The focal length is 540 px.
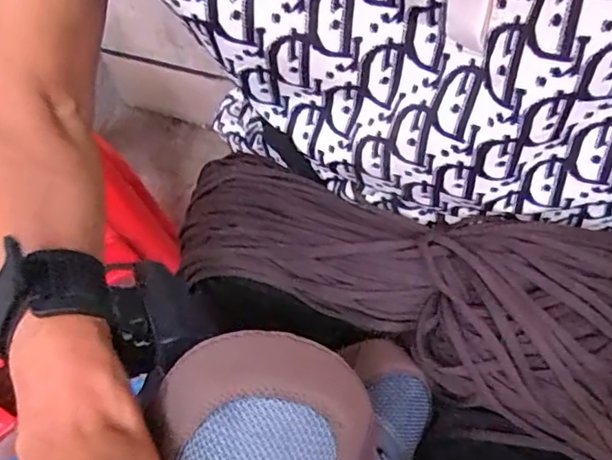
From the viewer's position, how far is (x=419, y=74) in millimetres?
252

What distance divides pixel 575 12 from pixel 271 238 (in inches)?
8.76

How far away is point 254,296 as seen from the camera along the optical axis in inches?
15.12

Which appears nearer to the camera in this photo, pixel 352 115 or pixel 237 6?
pixel 237 6

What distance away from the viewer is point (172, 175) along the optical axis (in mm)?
938

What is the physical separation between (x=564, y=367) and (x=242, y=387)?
190 millimetres

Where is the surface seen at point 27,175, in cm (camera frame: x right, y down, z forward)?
(-12.9, -2.4, 26.8)

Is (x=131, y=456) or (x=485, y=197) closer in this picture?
(x=131, y=456)

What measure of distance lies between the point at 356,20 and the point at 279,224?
0.149 meters

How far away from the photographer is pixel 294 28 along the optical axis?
0.823ft

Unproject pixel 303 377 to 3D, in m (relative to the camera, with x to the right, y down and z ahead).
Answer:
(-0.001, 0.059, 0.212)

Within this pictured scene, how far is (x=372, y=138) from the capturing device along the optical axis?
0.270m

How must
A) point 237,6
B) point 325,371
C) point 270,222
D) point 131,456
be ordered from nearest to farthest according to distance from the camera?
point 131,456 → point 325,371 → point 237,6 → point 270,222

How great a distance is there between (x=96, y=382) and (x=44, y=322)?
3.6cm

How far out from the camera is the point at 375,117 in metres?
0.270

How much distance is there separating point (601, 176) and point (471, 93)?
0.070m

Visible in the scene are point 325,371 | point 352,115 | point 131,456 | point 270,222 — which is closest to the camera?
point 131,456

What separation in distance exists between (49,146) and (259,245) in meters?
0.135

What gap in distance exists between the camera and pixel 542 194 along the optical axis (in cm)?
25.9

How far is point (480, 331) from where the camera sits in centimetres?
29.3

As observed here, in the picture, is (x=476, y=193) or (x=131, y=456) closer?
(x=131, y=456)

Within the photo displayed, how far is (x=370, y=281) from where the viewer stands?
1.096ft

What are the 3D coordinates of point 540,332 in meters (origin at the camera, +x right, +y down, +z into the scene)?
(0.132, 0.058, 0.291)
